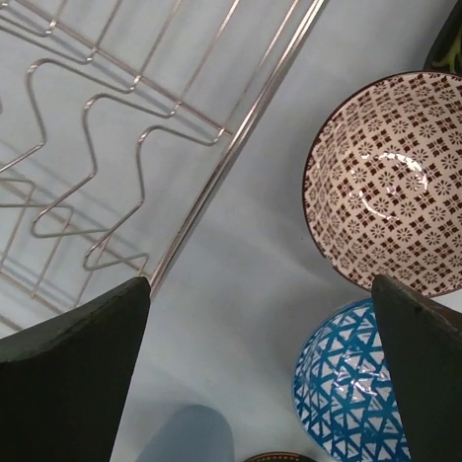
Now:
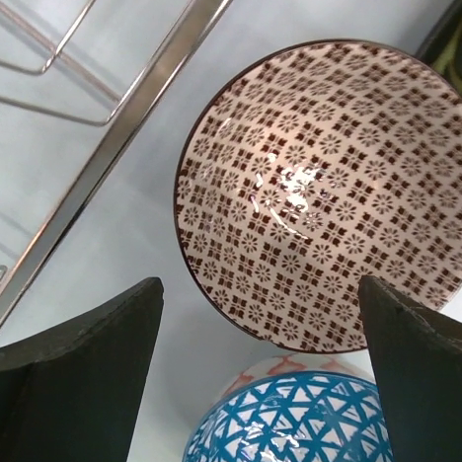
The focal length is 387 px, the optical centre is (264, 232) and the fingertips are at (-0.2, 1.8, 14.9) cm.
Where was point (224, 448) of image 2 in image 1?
[320, 386]
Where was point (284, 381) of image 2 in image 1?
[363, 328]
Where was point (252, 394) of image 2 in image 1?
[338, 340]
